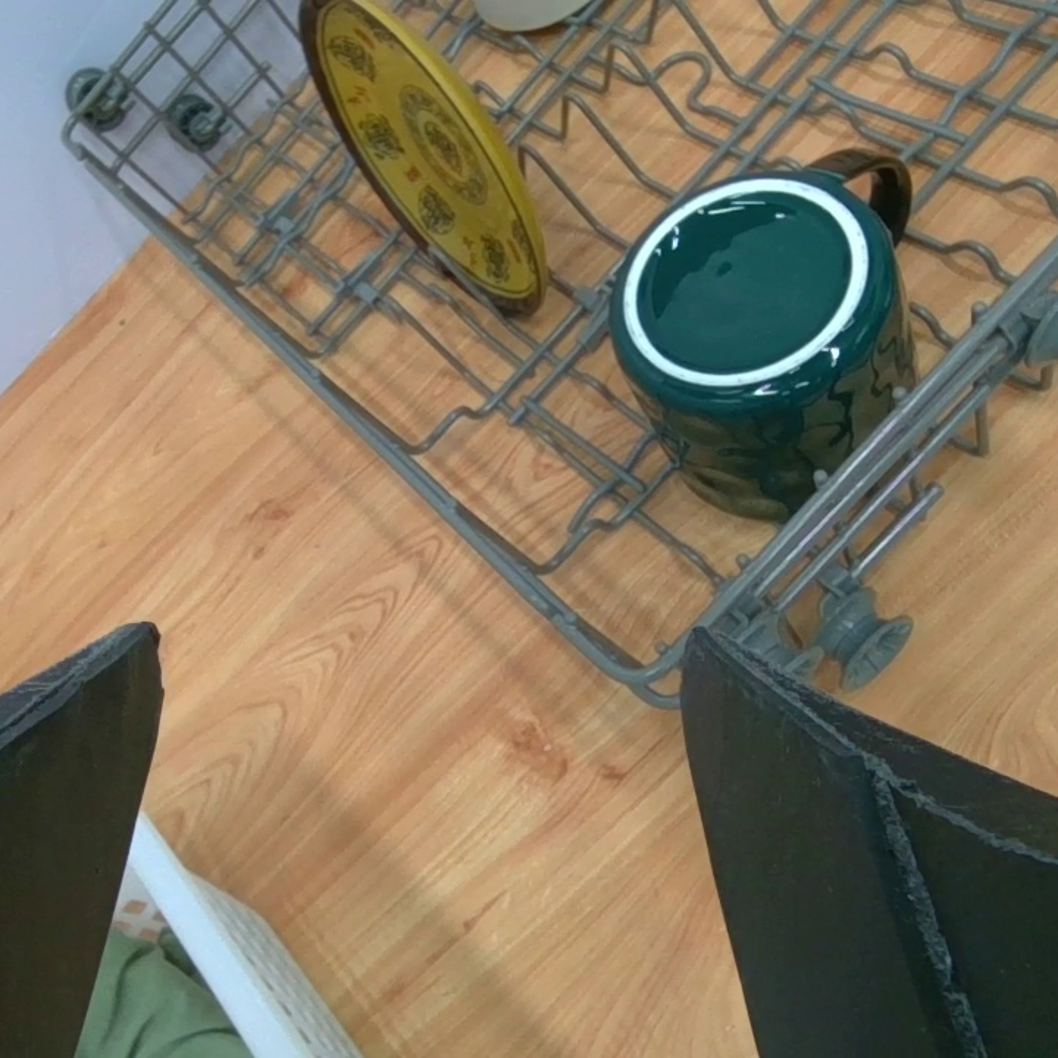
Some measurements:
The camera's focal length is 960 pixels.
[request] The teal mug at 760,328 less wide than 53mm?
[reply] No.
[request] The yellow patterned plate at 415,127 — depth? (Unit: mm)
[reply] 379mm.
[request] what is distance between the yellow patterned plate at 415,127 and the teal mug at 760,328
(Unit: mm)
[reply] 180mm.
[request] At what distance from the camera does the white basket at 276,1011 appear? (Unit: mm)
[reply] 259mm.
